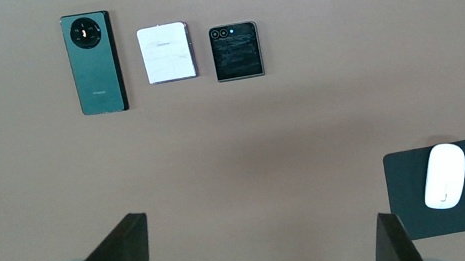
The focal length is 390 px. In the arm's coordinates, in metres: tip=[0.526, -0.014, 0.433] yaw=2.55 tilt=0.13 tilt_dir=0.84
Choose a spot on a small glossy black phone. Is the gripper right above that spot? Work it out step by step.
Small glossy black phone: pixel (234, 42)
Going straight down, the gripper lands at: (285, 54)
Offset right in the picture ≈ -0.077 m
Offset up in the picture ≈ 0.019 m
Picture right, in the arm's axes = (cos(yaw), sin(yaw)) = (cos(2.55), sin(2.55)) = (-0.830, 0.558)
Picture up, in the arm's axes = (-sin(yaw), cos(yaw)) = (-0.558, -0.830)
Move = offset right * picture right + offset up * picture up = -0.077 * (-0.830, 0.558) + 0.019 * (-0.558, -0.830) = (0.053, -0.059) m
New position = tip + move = (0.526, -0.014) + (0.053, -0.059) = (0.579, -0.073) m
Length of the move = sqrt(0.053^2 + (-0.059)^2) = 0.079 m
Lined up (within 0.02 m)? 0.079 >= 0.02, so no
